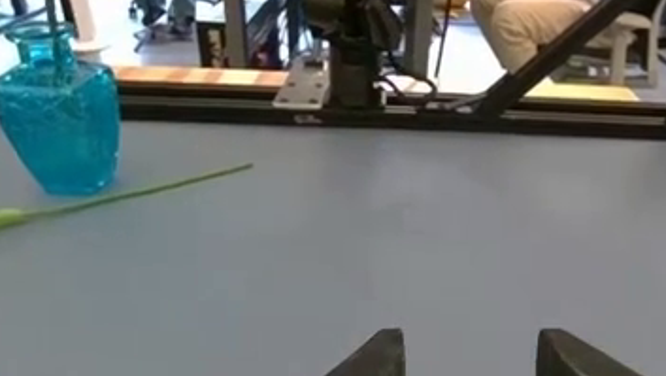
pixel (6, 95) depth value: 489 mm.
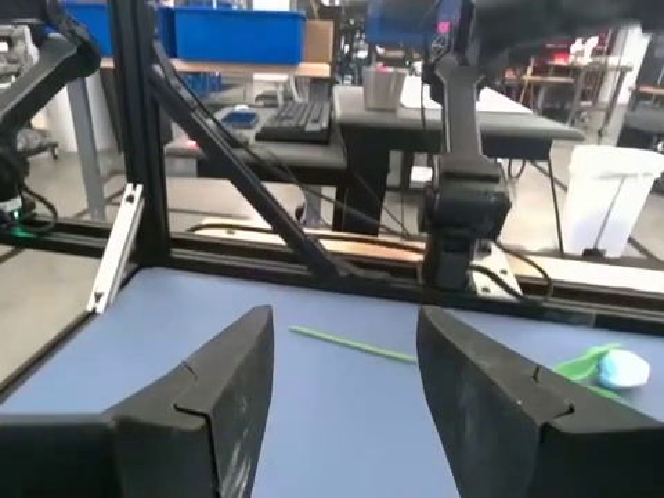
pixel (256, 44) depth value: 1896 mm.
